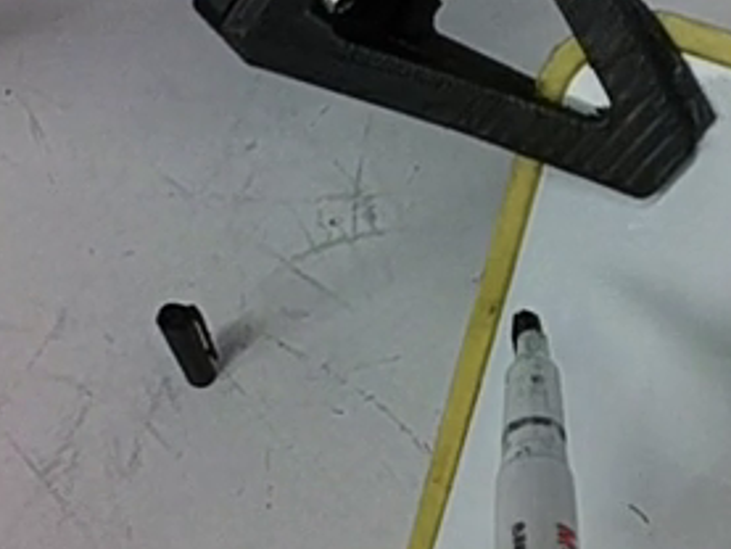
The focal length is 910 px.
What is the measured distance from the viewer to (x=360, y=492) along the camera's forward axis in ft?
0.989

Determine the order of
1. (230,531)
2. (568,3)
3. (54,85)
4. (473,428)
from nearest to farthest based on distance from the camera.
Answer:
1. (568,3)
2. (473,428)
3. (230,531)
4. (54,85)

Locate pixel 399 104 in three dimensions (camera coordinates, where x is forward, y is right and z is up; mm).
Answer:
(154, 6, 29)

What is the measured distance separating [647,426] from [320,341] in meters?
0.188

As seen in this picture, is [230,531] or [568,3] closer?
[568,3]

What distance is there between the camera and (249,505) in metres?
0.301

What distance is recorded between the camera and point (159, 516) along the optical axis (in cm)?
30.1

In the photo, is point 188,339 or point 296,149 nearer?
point 188,339

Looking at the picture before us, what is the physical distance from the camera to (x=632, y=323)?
0.158 m

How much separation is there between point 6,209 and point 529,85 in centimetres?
29.2

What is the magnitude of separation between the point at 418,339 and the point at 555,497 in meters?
0.230

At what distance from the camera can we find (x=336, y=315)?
342mm

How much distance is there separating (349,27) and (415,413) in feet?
0.615

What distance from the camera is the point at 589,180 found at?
0.490 feet

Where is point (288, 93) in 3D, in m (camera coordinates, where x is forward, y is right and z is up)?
(0.412, -0.036, 0.082)

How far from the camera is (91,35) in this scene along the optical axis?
1.467ft

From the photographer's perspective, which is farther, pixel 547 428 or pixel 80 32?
pixel 80 32

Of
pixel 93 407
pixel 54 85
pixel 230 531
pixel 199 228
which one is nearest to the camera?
pixel 230 531

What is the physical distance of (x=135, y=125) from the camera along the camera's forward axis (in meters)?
0.407

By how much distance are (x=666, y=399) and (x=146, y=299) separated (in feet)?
0.786

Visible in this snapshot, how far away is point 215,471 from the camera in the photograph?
30.9 centimetres

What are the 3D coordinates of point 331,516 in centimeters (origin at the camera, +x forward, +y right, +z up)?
(29.7, -1.3, -8.0)

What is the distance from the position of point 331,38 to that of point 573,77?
0.043 meters
